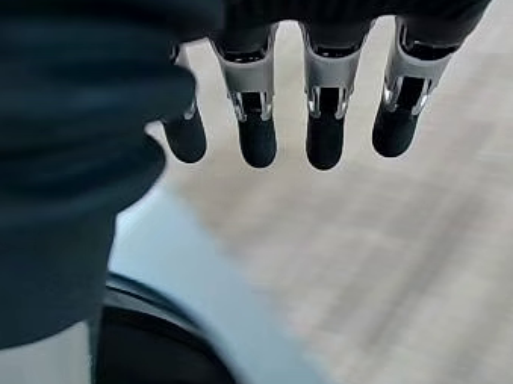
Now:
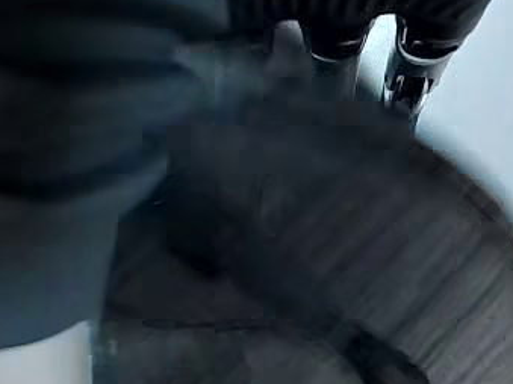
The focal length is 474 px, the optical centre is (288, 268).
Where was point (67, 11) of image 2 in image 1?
on the gripper
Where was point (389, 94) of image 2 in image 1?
on the gripper
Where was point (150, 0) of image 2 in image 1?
on the gripper
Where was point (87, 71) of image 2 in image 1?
on the gripper
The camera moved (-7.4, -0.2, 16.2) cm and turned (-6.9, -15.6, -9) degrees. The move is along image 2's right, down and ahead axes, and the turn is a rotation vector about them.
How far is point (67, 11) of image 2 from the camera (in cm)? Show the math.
Same point in image 1: it moves with the camera, so can't triangulate
Estimated depth: about 4.6 cm
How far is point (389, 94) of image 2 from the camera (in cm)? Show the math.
Same point in image 1: it moves with the camera, so can't triangulate
Estimated depth: about 14.2 cm
